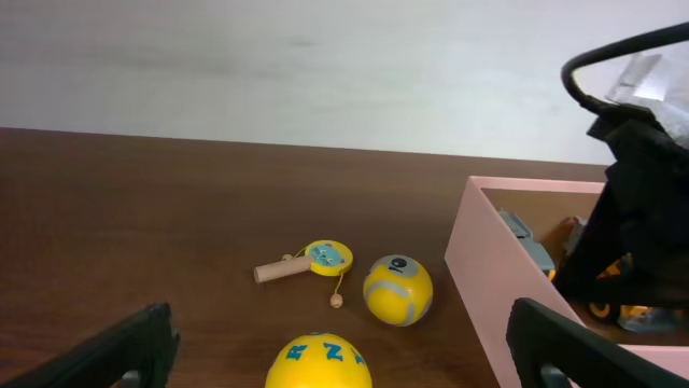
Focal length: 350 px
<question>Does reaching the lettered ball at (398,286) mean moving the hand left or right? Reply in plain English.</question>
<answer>For the lettered ball at (398,286), it's right.</answer>
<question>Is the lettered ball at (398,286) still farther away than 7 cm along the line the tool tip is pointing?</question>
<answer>Yes</answer>
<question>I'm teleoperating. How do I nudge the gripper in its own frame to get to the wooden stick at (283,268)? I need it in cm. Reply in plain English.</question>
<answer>Move the gripper 5.8 cm left, 13.6 cm down and 19.6 cm forward.</answer>
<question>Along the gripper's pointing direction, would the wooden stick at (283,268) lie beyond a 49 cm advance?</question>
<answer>No</answer>
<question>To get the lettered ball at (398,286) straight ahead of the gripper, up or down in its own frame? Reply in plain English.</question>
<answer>Shift down.</answer>
